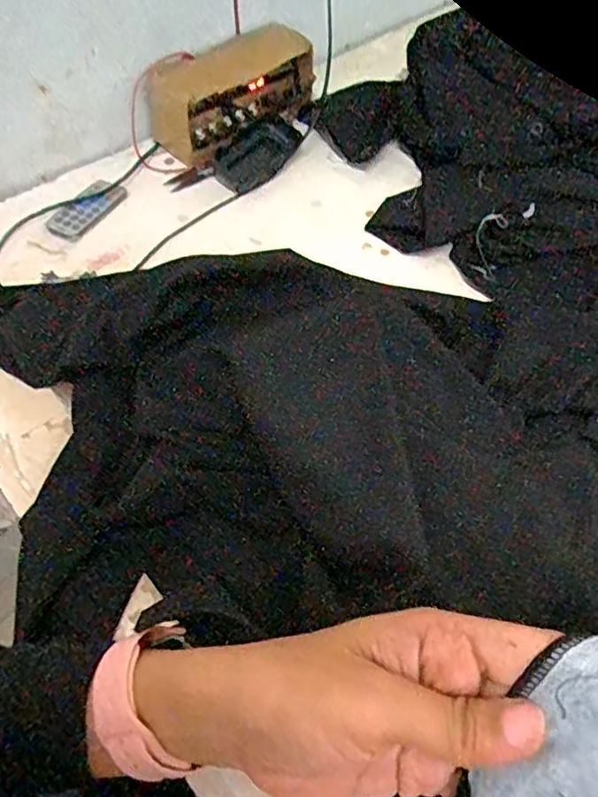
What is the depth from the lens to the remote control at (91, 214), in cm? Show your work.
Opposite edges: (58, 237), (120, 185)
Actual size across the line of sight ≈ 7.9 cm
Apparent size = √((120 - 58)² + (237 - 185)²) = 81 px
Focal length ≈ 600 px
Depth = focal length × actual size / apparent size = 600 × 7.9 / 81 = 58.5 cm
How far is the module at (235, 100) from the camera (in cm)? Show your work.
Opposite edges: (149, 122), (313, 68)
Actual size across the line of sight ≈ 18.5 cm
Apparent size = √((313 - 149)² + (122 - 68)²) = 173 px
Depth = focal length × actual size / apparent size = 600 × 18.5 / 173 = 64.2 cm
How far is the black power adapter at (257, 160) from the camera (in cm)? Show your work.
Opposite edges: (220, 183), (293, 126)
Actual size across the line of sight ≈ 9.7 cm
Apparent size = √((293 - 220)² + (183 - 126)²) = 93 px
Depth = focal length × actual size / apparent size = 600 × 9.7 / 93 = 62.6 cm
